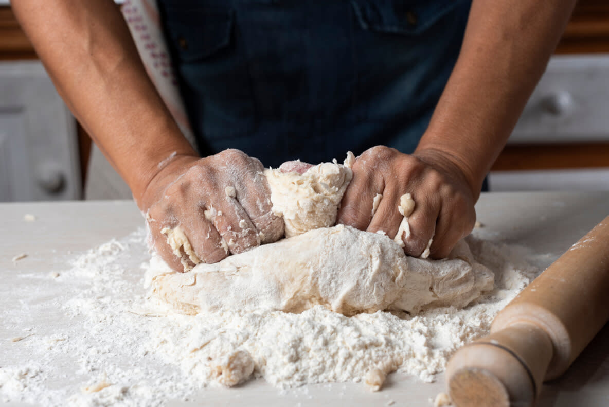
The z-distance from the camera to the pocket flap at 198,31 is 854 millimetres.
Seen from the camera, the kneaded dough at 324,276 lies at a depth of 577 millimetres.
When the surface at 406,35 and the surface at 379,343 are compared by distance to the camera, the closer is the surface at 379,343.
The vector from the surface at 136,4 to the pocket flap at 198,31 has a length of 69 millimetres.
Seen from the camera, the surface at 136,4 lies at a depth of 850 millimetres.
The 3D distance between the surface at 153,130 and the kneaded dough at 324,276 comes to 202 millimetres.
